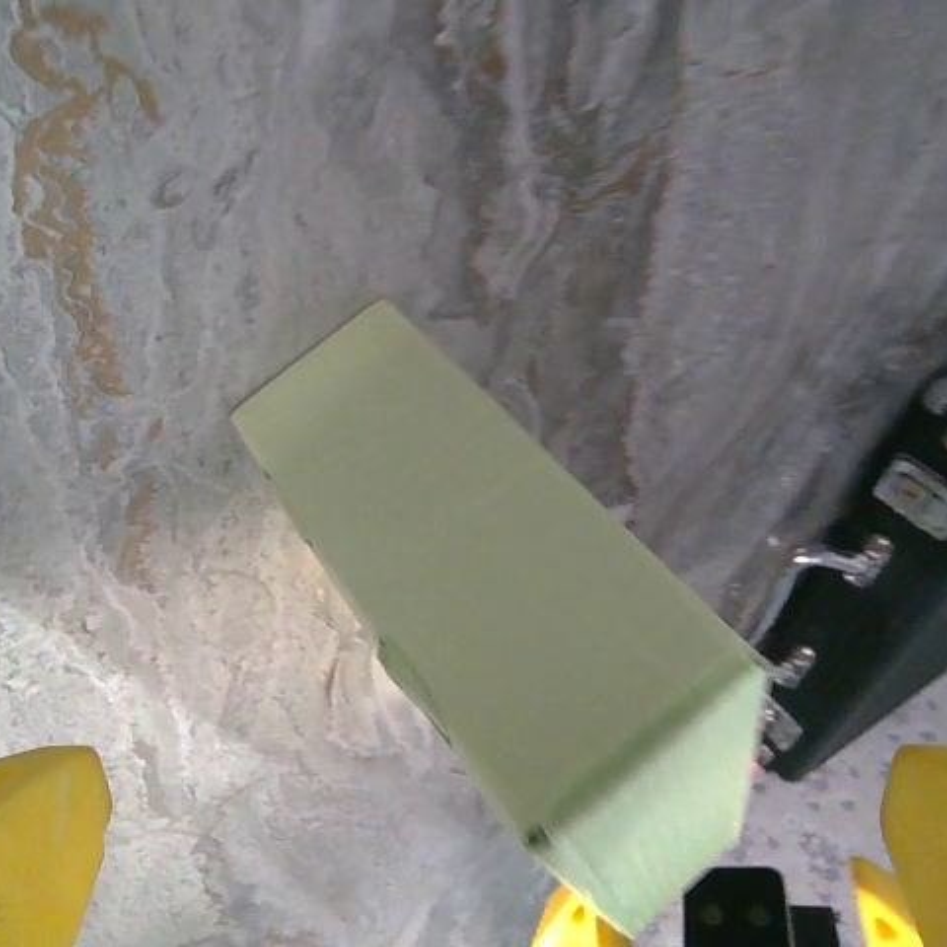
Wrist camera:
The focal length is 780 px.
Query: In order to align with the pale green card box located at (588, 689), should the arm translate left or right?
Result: Right, as far as I can tell.
